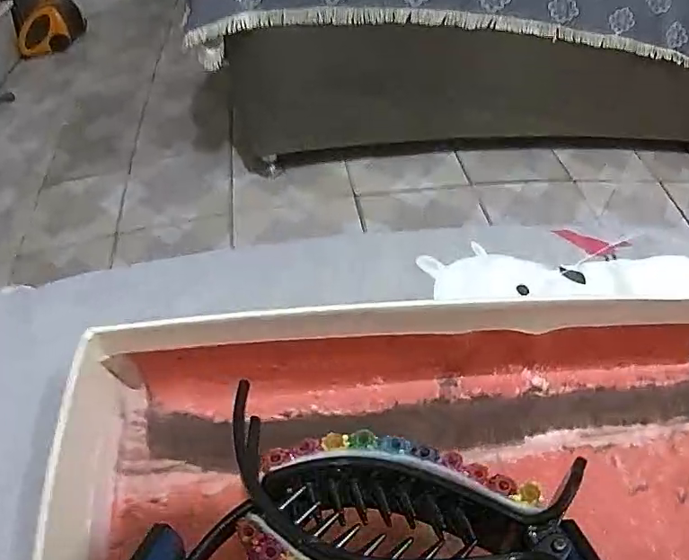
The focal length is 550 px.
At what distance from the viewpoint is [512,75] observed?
1.318m

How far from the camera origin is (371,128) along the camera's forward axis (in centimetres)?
141.9

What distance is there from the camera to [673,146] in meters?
1.624

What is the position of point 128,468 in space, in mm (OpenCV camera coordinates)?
(-67, 55, 154)

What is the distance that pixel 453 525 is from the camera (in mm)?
107

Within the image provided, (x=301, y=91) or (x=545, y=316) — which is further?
(x=301, y=91)

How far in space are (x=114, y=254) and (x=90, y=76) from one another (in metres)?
1.212

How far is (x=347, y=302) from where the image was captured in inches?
7.59

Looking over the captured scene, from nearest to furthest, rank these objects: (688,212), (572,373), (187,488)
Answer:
1. (187,488)
2. (572,373)
3. (688,212)

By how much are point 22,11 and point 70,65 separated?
0.582 metres

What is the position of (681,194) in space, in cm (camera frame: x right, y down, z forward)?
(100.5, -30.4, 145.5)

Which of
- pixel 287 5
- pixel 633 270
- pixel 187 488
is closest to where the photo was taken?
pixel 187 488

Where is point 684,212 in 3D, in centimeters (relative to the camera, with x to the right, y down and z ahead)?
(97.4, -23.9, 139.9)

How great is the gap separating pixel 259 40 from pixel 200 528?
47.20 inches

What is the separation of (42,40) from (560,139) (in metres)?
2.382

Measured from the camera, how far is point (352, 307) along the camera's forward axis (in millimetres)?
153

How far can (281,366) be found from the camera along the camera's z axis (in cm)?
16.2

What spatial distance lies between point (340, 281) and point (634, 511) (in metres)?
0.126

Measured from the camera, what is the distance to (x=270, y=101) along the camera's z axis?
1.310m

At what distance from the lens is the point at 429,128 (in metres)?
1.442

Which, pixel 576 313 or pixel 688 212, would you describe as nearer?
pixel 576 313

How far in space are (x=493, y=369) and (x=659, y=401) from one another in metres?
0.061

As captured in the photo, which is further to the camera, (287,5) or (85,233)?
(85,233)
